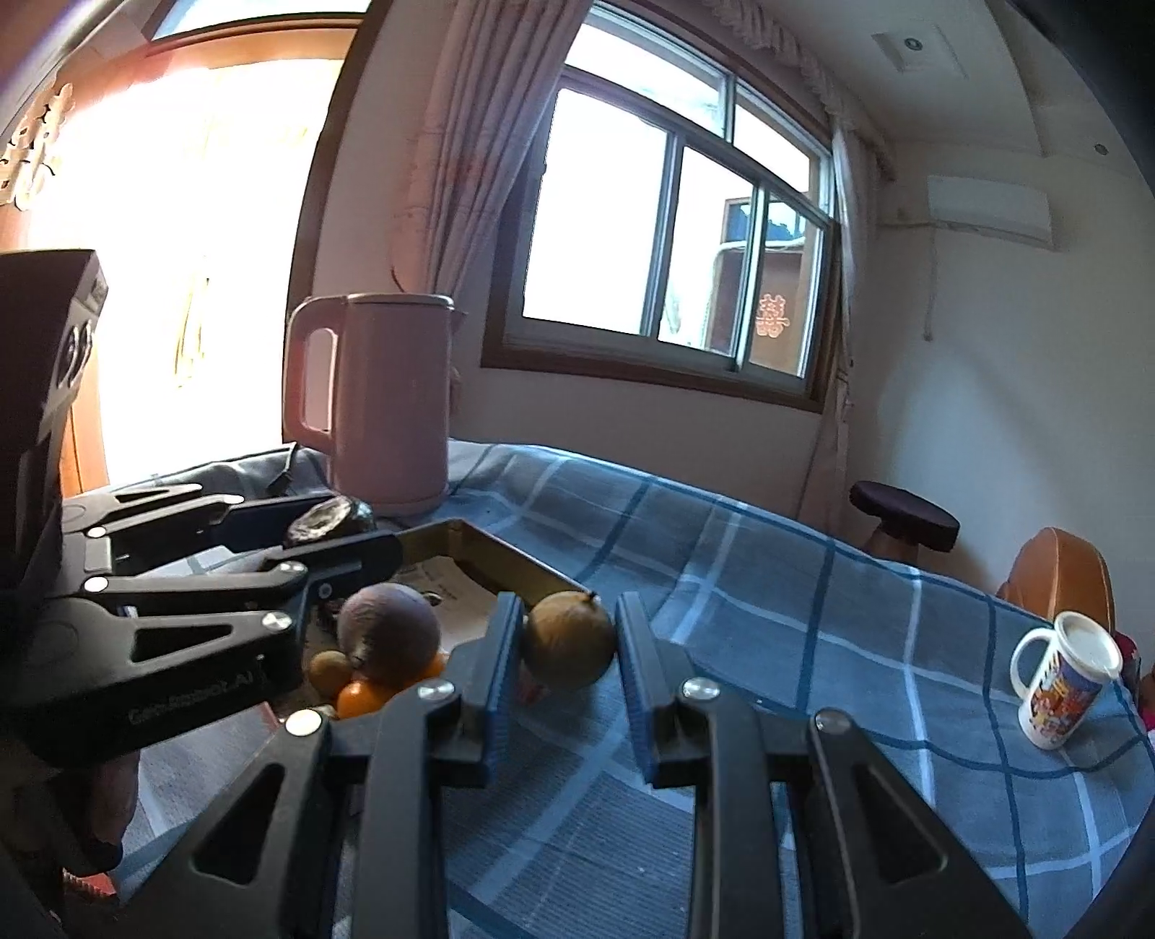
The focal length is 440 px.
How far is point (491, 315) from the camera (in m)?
1.153
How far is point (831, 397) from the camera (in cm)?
208.5
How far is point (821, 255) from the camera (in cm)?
181.0
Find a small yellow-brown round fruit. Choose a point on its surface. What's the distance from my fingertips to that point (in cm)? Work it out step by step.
Where the fingertips would meet: pixel (567, 616), depth ≈ 12.9 cm
Small yellow-brown round fruit: pixel (567, 640), depth ≈ 10.8 cm
Forward = object depth - fingertip depth = 10.8 - 12.9 = -2.1 cm
Right of the fingertips ≈ 0.0 cm
Down from the fingertips ≈ 0.0 cm
Total distance = sqrt(forward^2 + right^2 + down^2) = sqrt((-2.1)^2 + 0.0^2 + 0.0^2) = 2.1 cm
